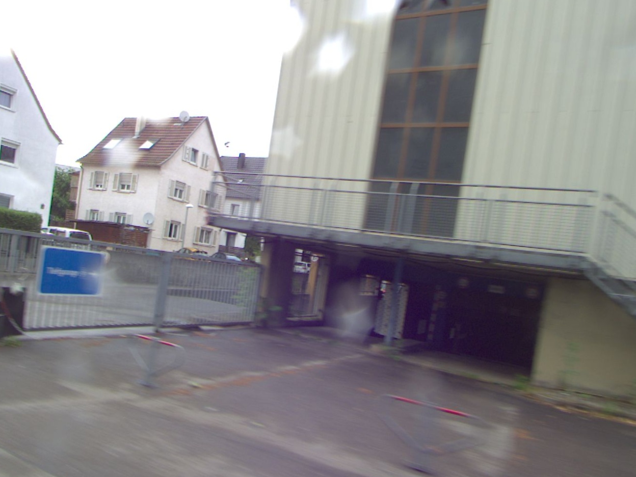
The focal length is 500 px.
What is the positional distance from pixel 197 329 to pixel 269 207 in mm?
3744

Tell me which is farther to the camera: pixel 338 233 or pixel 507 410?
pixel 338 233

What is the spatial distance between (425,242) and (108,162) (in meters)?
32.0

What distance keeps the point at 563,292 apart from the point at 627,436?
3.47 m

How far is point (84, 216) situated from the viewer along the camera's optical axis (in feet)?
122

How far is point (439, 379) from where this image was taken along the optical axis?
9.41 metres

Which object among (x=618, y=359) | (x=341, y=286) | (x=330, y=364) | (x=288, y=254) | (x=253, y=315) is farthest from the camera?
(x=341, y=286)

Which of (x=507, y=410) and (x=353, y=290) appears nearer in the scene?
(x=507, y=410)

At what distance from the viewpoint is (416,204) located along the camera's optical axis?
407 inches

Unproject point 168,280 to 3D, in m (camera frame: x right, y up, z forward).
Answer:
(-2.89, -0.77, 9.39)

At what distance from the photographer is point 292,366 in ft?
26.5

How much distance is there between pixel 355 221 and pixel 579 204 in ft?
14.1

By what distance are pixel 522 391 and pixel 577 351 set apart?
1.63m

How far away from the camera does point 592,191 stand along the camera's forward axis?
357 inches

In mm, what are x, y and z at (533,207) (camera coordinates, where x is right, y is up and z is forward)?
(4066, 539, 10273)

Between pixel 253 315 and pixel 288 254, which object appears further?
pixel 288 254

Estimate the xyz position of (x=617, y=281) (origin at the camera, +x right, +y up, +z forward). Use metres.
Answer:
(4.83, -0.70, 8.80)

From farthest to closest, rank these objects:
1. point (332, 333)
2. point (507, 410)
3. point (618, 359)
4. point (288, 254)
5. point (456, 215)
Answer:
point (332, 333) → point (288, 254) → point (456, 215) → point (618, 359) → point (507, 410)

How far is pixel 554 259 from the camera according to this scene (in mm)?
9177

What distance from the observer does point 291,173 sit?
12.6 meters

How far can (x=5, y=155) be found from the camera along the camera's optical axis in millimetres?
28704

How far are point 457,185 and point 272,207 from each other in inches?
182

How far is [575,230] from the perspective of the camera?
393 inches
